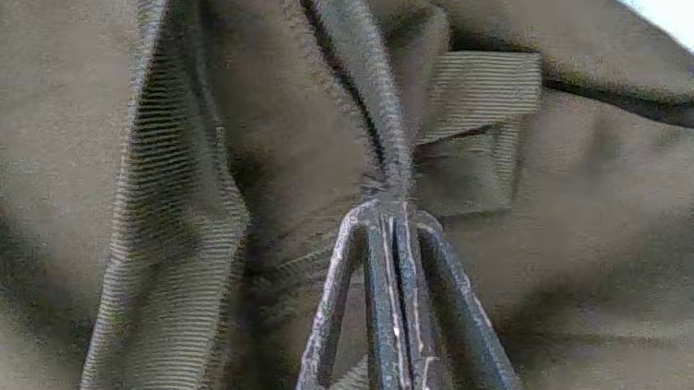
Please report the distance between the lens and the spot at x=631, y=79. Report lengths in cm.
around 23.4 centimetres
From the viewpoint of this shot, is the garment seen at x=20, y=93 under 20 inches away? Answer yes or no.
yes
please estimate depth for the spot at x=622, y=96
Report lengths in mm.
around 239 millimetres
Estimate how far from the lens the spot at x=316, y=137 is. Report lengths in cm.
around 20.2 centimetres
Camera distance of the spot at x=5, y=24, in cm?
around 22.7 centimetres
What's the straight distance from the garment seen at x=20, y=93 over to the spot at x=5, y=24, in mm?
around 27 millimetres
